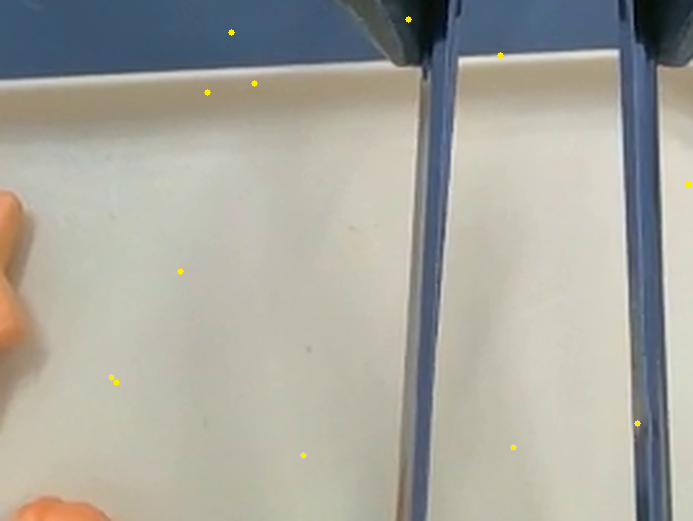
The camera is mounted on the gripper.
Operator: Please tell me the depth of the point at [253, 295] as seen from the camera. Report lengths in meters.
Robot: 0.227 meters
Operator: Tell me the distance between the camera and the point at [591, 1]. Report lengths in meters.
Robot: 0.242 meters
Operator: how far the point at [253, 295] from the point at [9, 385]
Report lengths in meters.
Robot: 0.053 meters
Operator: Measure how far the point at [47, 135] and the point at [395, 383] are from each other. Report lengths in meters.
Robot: 0.095 meters
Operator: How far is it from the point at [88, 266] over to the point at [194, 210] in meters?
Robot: 0.025 meters
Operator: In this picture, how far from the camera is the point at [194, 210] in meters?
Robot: 0.231 meters
